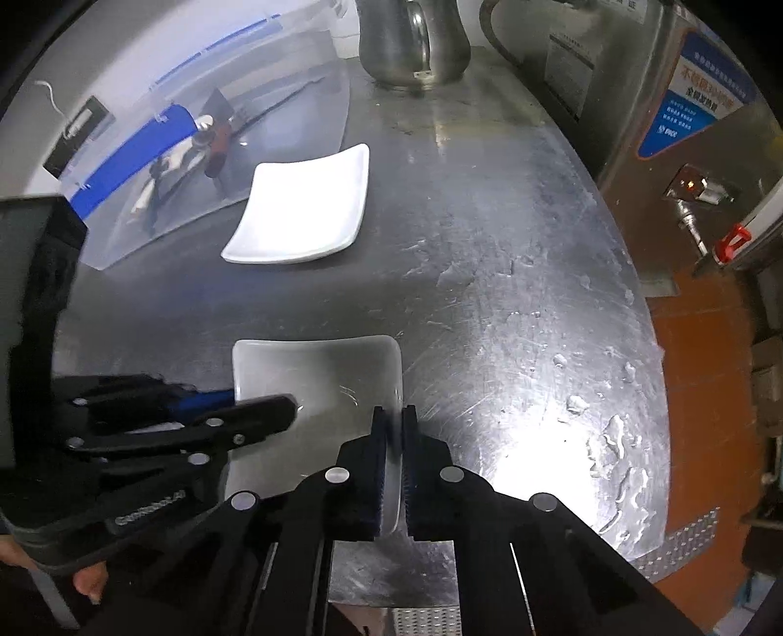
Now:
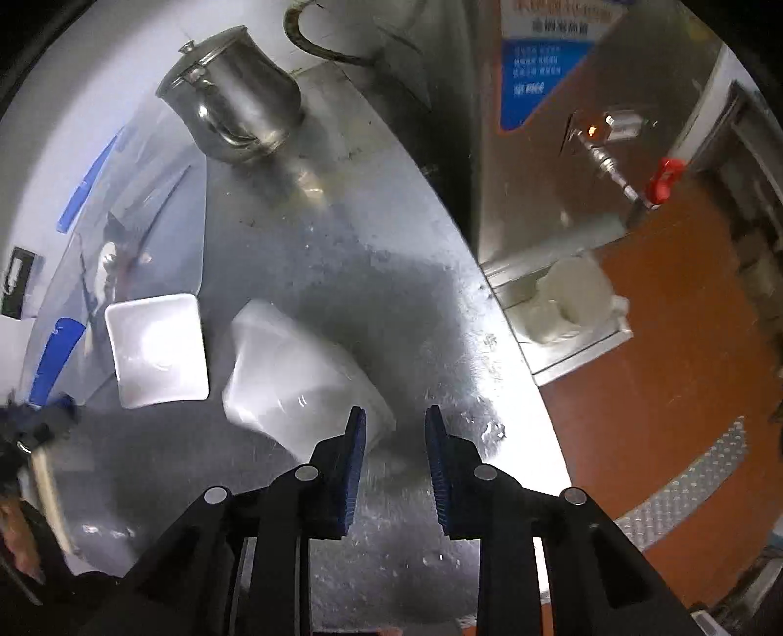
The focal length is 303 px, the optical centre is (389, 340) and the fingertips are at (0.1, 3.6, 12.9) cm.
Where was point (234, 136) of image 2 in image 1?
[427, 55]
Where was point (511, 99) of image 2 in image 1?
[653, 133]
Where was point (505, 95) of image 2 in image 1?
[652, 128]
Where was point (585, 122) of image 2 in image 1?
[689, 175]
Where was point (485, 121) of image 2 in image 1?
[628, 141]
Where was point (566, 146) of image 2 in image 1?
[669, 189]
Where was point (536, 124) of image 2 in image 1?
[659, 161]
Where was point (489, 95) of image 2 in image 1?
[641, 123]
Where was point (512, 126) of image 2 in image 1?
[644, 155]
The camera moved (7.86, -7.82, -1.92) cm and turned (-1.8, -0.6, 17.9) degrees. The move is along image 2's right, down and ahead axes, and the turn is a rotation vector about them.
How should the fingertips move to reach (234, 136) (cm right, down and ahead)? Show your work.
In image 1: (427, 55)
Lens distortion: too large to triangulate
Depth by eye ≈ 19.8 cm
Right of the camera ≈ -13.8 cm
Down from the camera ≈ -18.1 cm
From the fingertips = (right, down, depth) - fingertips = (-13.8, -18.1, 19.8) - (0.1, 3.6, 12.9) = (-13.9, -21.7, 6.9) cm
Between the fingers? no
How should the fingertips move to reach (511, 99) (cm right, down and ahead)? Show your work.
In image 1: (653, 133)
Lens distortion: too large to triangulate
Depth by eye ≈ 14.1 cm
Right of the camera ≈ 8.1 cm
Down from the camera ≈ -16.0 cm
From the fingertips = (right, down, depth) - fingertips = (8.1, -16.0, 14.1) - (0.1, 3.6, 12.9) = (8.0, -19.6, 1.2) cm
Between the fingers? no
